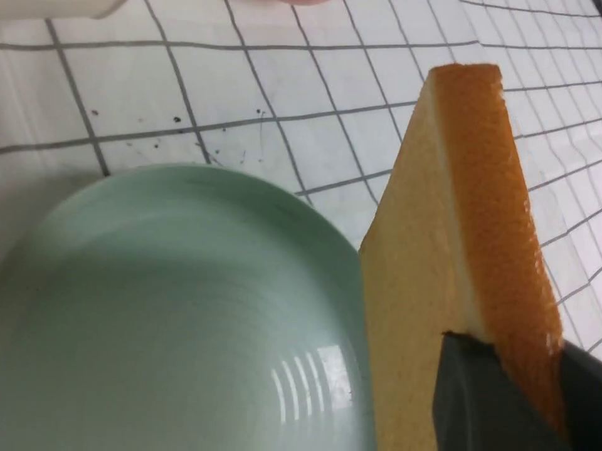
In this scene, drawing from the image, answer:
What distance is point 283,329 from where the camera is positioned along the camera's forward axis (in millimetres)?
235

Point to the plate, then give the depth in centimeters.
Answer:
(140,314), 19.7 centimeters

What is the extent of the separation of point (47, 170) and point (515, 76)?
41.1 centimetres

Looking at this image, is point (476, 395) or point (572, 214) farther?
point (572, 214)

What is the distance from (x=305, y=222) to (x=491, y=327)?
0.513ft

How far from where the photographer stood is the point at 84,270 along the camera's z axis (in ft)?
0.62

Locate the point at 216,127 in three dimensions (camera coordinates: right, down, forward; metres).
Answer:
(-0.038, -0.044, 0.254)

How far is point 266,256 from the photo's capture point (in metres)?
0.24

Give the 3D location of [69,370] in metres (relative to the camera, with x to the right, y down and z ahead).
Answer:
(-0.074, 0.046, 0.178)

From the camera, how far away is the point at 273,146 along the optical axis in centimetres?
27.4

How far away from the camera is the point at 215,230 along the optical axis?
0.23m

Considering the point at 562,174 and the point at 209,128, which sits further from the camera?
the point at 562,174

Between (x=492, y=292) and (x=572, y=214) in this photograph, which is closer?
(x=492, y=292)

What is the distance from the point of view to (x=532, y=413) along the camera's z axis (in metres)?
0.09

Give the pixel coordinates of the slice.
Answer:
(441, 250)

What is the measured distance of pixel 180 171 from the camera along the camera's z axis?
0.22 metres

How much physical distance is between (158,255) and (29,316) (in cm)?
5.1

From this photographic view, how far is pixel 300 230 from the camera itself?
250 millimetres

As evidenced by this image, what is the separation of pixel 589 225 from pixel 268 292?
0.35m
